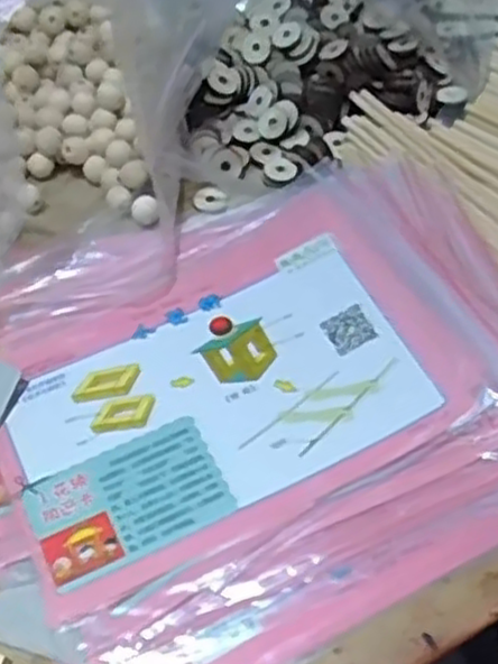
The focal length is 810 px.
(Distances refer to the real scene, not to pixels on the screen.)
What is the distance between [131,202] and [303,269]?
4.24 inches

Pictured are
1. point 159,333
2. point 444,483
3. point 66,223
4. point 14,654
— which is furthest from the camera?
point 66,223

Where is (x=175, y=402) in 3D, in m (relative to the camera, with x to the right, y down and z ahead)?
(-0.036, 0.035, 0.398)

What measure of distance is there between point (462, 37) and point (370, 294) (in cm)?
20.4

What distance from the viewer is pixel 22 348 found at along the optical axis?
1.386ft

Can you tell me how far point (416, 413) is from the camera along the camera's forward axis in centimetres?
38.3

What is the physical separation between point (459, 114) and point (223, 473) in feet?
0.869

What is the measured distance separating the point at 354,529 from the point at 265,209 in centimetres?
18.7

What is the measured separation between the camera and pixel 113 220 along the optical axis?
18.10 inches

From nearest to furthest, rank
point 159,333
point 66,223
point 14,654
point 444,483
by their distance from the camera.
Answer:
point 14,654 < point 444,483 < point 159,333 < point 66,223

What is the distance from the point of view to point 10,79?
1.656 feet

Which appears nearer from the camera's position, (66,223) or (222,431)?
(222,431)

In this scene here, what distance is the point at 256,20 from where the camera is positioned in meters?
0.521

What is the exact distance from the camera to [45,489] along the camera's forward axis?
37.3 centimetres

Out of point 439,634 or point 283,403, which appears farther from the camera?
point 283,403

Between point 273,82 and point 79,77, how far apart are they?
11.7 centimetres

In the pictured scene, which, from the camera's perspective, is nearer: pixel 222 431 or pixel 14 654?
pixel 14 654

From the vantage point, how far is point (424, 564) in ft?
1.161

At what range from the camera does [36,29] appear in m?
0.516

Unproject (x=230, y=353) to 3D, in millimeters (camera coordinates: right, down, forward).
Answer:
(-9, 11, 412)

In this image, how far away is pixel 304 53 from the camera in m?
0.506

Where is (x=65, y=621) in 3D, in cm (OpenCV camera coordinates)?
(-7.8, 12.3, 33.8)

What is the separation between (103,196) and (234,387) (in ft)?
0.482
